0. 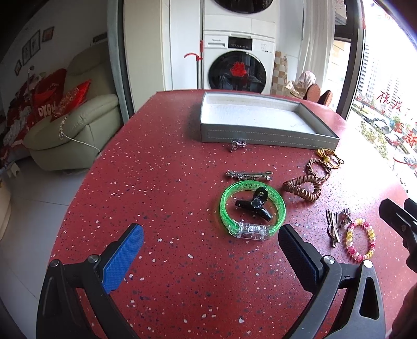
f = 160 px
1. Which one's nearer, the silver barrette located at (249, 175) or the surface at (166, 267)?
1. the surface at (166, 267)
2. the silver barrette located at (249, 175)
1. the surface at (166, 267)
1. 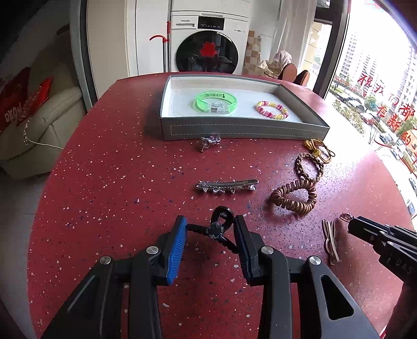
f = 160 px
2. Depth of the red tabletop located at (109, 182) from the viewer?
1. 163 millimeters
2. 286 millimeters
1. 163 millimeters
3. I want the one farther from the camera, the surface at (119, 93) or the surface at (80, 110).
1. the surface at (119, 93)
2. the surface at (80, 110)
2. the surface at (80, 110)
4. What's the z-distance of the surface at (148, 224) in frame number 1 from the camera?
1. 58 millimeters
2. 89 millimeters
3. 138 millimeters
3. 138 millimeters
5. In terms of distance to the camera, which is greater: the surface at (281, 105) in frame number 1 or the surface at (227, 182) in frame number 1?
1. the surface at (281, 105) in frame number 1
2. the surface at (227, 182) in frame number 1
1. the surface at (281, 105) in frame number 1
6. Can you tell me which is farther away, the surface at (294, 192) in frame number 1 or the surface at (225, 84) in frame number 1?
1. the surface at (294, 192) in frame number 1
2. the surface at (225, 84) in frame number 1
2. the surface at (225, 84) in frame number 1
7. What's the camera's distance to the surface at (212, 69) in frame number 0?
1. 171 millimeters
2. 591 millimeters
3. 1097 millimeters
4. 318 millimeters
3. 1097 millimeters
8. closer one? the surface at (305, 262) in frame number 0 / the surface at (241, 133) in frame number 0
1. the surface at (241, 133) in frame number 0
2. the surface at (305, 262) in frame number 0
2. the surface at (305, 262) in frame number 0
